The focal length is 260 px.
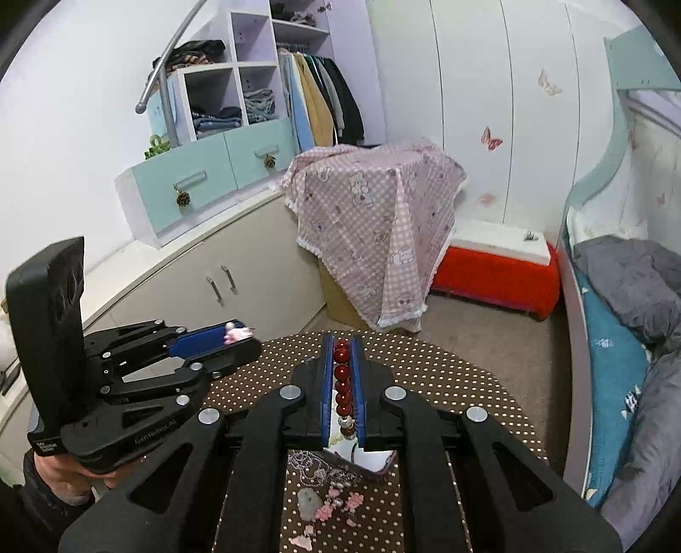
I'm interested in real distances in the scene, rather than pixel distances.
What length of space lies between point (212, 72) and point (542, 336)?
1.932m

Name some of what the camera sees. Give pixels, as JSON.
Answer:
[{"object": "red bead bracelet", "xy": [343, 386]}]

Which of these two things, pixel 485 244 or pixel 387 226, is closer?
pixel 387 226

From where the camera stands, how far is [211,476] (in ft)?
0.141

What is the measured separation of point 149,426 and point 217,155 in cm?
94.3

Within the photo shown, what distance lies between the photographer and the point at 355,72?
115.2 centimetres

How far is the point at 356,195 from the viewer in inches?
36.06

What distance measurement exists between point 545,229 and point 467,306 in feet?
2.200

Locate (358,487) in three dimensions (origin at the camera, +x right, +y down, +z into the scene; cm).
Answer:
(2.2, 23.1, 22.0)

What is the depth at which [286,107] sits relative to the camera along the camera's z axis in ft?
3.255

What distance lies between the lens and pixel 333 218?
1.034 metres

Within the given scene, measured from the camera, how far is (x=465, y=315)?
1297 mm

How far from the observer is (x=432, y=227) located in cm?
112.4

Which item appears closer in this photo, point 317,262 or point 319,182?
point 319,182

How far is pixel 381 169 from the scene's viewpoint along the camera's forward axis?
81.9 cm

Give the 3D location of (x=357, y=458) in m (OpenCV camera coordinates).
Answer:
(0.022, 0.207, 0.249)

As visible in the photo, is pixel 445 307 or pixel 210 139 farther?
pixel 445 307

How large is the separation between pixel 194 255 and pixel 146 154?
1.702ft
